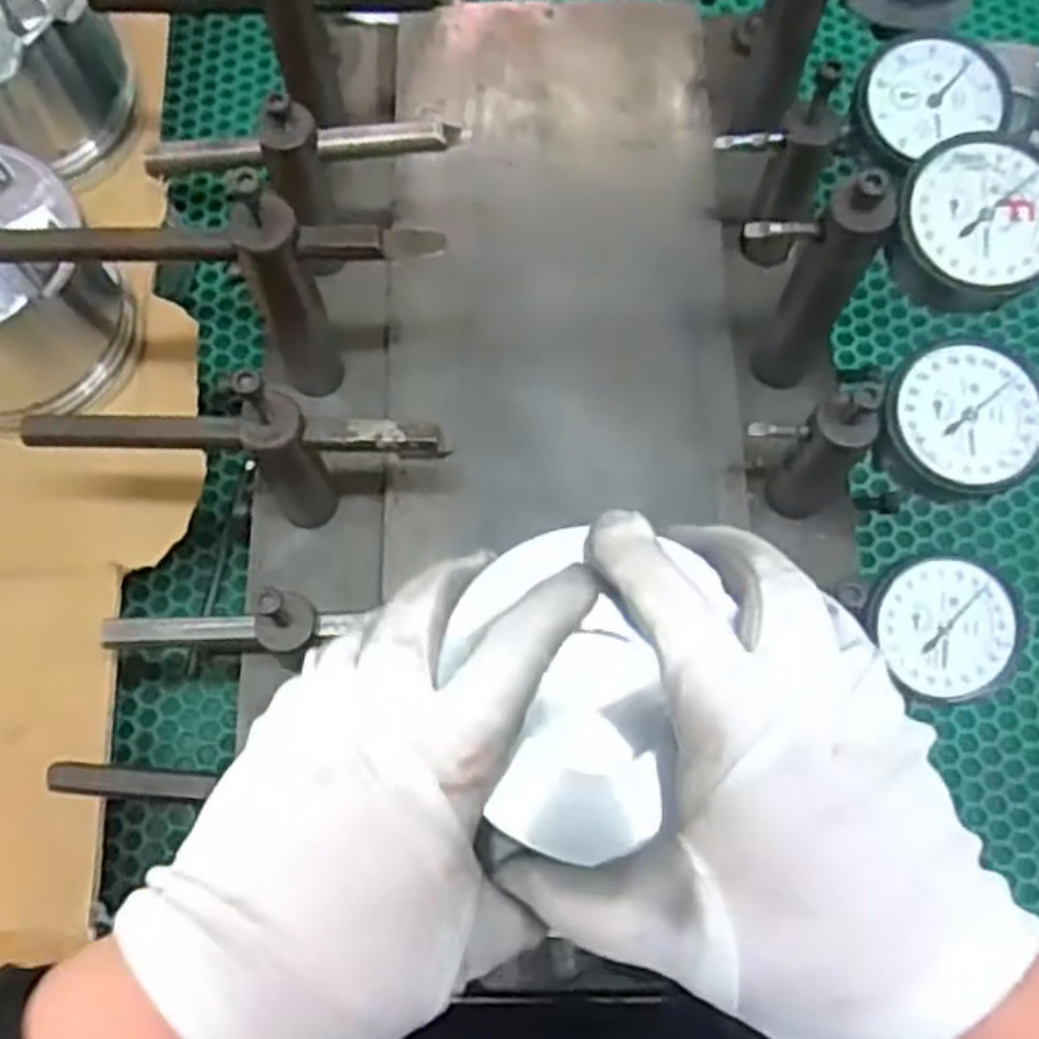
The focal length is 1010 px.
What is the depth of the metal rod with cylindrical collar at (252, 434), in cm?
38.3
